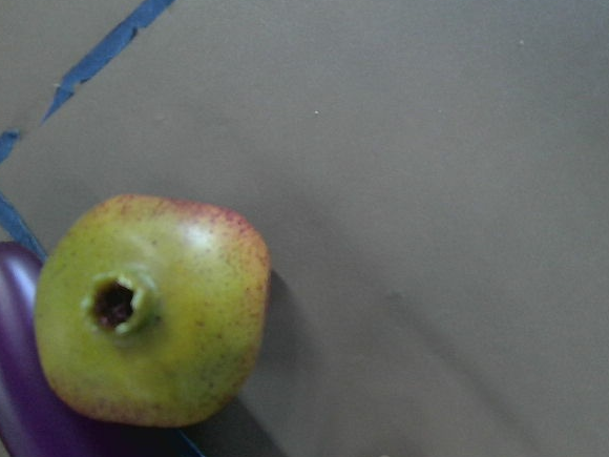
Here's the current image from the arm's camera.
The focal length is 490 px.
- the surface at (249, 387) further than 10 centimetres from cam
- Yes.
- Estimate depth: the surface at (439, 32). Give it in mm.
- 202 millimetres.
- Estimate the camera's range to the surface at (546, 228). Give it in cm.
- 19.4 centimetres.
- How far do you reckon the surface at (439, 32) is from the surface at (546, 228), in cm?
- 9.2 centimetres.
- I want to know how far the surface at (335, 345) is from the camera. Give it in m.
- 0.201 metres.
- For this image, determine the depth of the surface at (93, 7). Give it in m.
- 0.220 metres.
